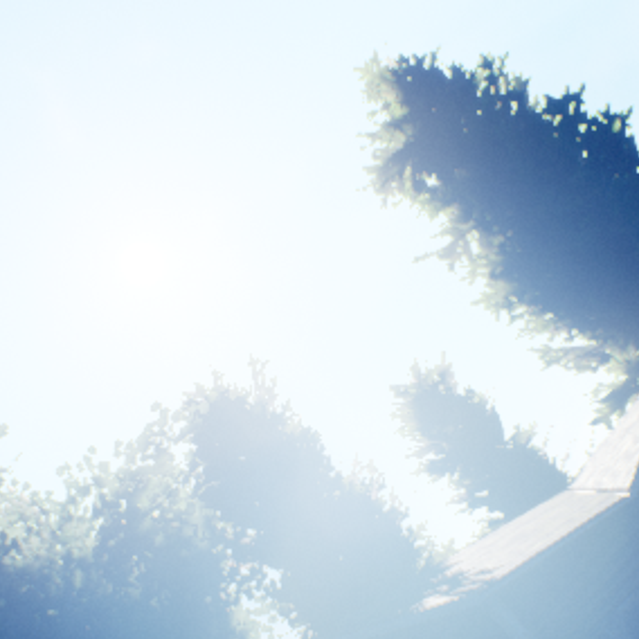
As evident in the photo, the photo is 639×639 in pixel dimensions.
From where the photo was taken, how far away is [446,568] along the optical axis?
15.3 metres

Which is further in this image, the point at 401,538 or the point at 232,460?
the point at 232,460

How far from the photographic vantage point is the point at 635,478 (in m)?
13.1

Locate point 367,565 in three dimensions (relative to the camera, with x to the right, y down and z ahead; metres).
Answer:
(1.73, 8.73, 24.43)

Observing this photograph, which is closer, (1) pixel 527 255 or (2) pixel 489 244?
(1) pixel 527 255

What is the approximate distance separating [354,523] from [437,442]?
8.62m

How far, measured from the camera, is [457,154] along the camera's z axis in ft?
93.5

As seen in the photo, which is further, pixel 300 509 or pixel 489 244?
pixel 489 244

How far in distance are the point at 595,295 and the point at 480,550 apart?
13.8 metres

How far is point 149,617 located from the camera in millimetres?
28571

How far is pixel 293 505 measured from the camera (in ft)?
82.5

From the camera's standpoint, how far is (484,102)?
2893 cm

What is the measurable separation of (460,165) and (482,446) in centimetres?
1242

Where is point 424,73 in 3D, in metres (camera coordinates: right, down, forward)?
(4.19, -9.62, 30.85)

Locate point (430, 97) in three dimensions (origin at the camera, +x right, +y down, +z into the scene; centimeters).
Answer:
(454, -879, 3122)

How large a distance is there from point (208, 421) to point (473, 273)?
11.8 meters

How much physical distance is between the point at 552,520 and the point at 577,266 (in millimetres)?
12757

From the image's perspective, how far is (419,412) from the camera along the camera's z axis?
33.2m

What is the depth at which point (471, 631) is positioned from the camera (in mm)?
12464

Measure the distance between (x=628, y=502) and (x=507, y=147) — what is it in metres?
18.3

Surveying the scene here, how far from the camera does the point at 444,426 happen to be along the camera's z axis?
1341 inches
